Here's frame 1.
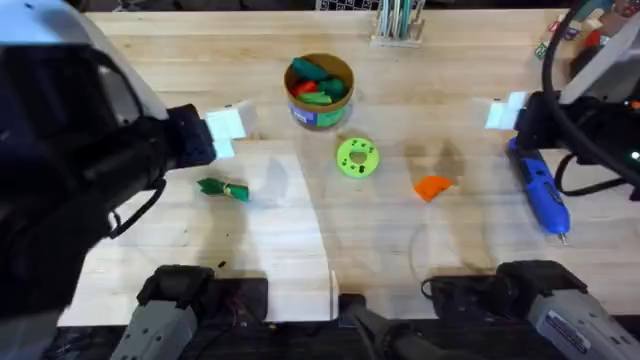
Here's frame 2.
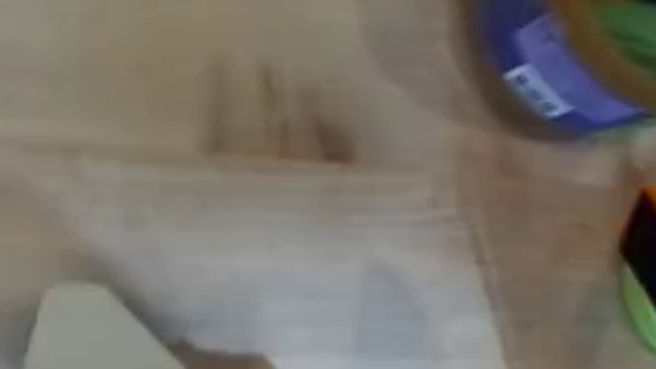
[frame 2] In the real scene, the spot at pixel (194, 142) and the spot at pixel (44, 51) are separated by 0.09 m, point to point.
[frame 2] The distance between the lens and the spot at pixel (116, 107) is 0.39 m.
